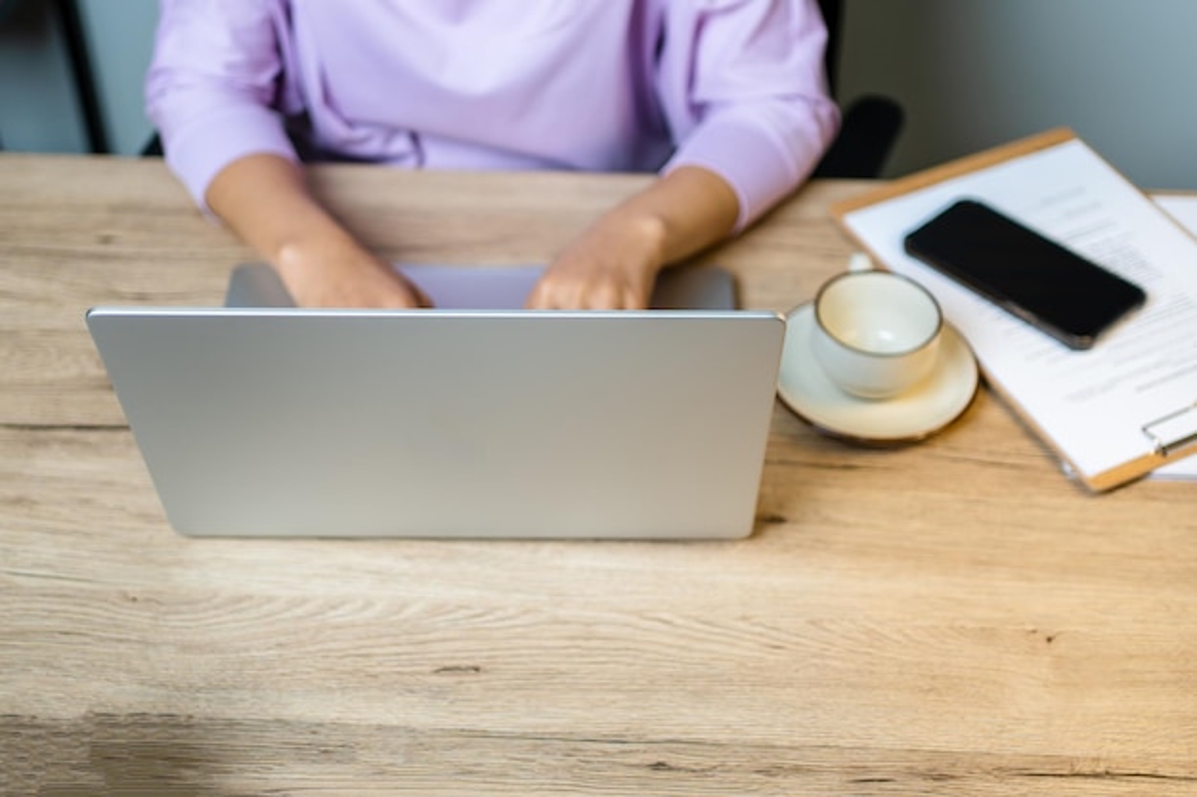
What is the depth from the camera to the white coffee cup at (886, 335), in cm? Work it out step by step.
Edge pixels: (811, 334), (940, 334)
Physical size across the line of sight ≈ 9.3 cm
Apparent size = 940 - 811 = 129 px
Focal length ≈ 1170 px
Distance from the camera = focal length × physical size / apparent size = 1170 × 9.3 / 129 = 84.3 cm
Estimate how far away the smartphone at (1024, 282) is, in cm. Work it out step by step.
Edge pixels: (931, 218), (1116, 323)
Physical size across the line of sight ≈ 16.3 cm
Apparent size = √((1116 - 931)² + (323 - 218)²) = 213 px
Distance from the camera = focal length × physical size / apparent size = 1170 × 16.3 / 213 = 89.5 cm
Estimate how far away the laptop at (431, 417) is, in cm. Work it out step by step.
Edge pixels: (111, 382), (778, 382)
Physical size across the line of sight ≈ 37.6 cm
Apparent size = 778 - 111 = 667 px
Distance from the camera = focal length × physical size / apparent size = 1170 × 37.6 / 667 = 66.0 cm
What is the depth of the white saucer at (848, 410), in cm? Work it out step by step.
Edge pixels: (780, 364), (976, 392)
Physical size across the line of sight ≈ 13.8 cm
Apparent size = √((976 - 780)² + (392 - 364)²) = 198 px
Distance from the camera = focal length × physical size / apparent size = 1170 × 13.8 / 198 = 81.5 cm
